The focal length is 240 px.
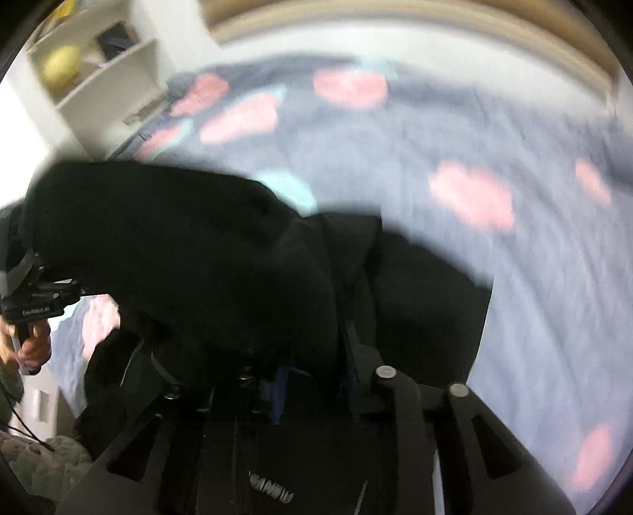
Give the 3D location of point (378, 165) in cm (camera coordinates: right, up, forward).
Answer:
(10.8, 17.1, 39.0)

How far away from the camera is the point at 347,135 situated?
44.4cm

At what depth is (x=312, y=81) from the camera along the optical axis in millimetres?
562

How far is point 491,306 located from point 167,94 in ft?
4.370

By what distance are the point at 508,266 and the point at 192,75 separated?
3.984 feet

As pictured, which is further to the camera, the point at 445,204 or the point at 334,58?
the point at 334,58

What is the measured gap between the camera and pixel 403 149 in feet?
1.316

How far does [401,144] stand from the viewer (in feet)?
1.343

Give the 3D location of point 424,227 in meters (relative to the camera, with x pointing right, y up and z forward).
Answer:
(0.155, 0.051, 0.321)

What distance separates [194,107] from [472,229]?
0.959 metres

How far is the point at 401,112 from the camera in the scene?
0.460 metres

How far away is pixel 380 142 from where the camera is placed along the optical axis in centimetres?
42.0

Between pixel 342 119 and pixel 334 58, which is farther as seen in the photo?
pixel 334 58

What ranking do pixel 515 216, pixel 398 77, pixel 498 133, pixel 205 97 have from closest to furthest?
pixel 515 216, pixel 498 133, pixel 398 77, pixel 205 97

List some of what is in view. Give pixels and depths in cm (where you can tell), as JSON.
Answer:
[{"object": "bed", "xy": [514, 277], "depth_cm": 25.8}, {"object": "black garment", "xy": [197, 258]}, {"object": "yellow ball", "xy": [63, 67]}]

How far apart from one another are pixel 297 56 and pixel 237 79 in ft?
0.768

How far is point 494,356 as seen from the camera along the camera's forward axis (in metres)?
0.224

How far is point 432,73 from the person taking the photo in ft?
1.597
